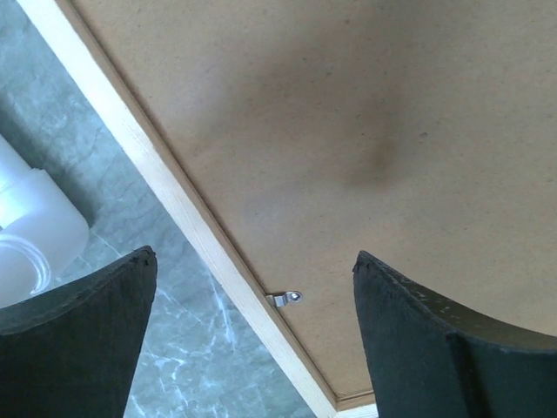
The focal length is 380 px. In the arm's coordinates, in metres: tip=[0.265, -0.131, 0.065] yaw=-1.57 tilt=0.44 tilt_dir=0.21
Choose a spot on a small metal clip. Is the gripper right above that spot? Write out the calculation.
Small metal clip: at (285, 298)
Where the gripper would land: (267, 205)
Gap right in the picture ≈ 0.011 m
Gap up in the picture ≈ -0.059 m
Picture right, in the arm's axes = (cos(yaw), sin(yaw)) = (cos(-1.57), sin(-1.57)) = (0.001, -1.000)
Picture up, in the arm's axes = (-sin(yaw), cos(yaw)) = (1.000, 0.001)
Move = gap right × picture right + gap up × picture up = 0.011 × (0.001, -1.000) + (-0.059) × (1.000, 0.001) = (-0.059, -0.011) m
New position = tip + move = (0.265, -0.131) + (-0.059, -0.011) = (0.206, -0.142) m
Distance to move = √((-0.059)² + (-0.011)²) = 0.060 m
Lined up (within 0.02 m)? 0.060 ≥ 0.02, so no
